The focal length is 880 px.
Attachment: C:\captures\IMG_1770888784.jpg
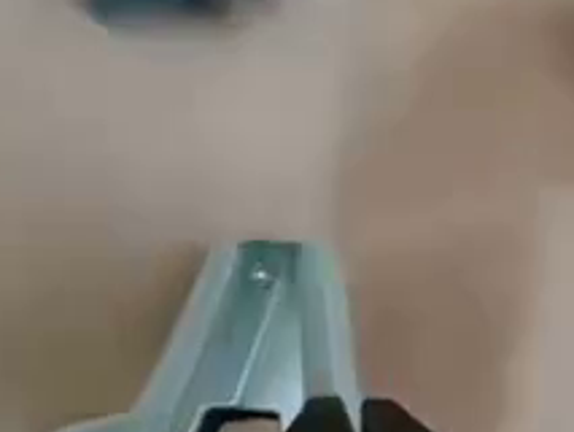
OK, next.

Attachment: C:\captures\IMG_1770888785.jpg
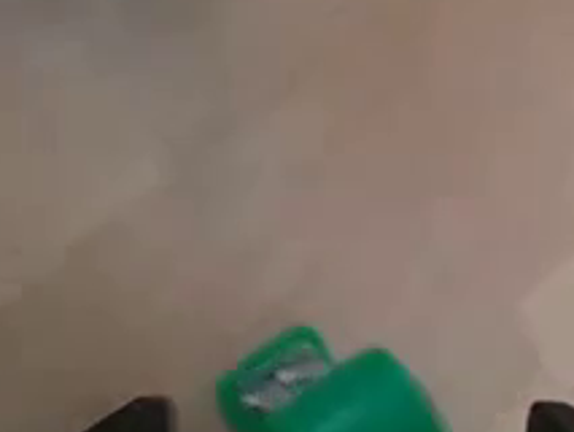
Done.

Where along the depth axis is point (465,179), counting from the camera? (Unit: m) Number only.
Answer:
0.125
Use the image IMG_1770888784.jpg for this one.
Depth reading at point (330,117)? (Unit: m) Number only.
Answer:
0.145
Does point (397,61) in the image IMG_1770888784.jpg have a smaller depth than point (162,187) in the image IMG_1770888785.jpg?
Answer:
no
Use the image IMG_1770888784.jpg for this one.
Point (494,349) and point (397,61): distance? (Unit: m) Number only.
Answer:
0.057
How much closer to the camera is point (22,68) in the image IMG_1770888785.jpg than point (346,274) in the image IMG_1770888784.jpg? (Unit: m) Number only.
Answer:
0.050
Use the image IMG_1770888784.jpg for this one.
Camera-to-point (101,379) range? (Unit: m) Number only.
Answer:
0.133
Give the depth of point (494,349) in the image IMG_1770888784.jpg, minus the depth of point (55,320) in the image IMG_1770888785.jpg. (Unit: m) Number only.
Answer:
0.063
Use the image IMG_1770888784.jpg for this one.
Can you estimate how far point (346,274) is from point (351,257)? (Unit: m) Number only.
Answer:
0.003
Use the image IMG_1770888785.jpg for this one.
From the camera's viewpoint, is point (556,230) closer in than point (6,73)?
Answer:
no
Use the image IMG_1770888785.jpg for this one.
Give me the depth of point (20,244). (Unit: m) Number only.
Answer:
0.099
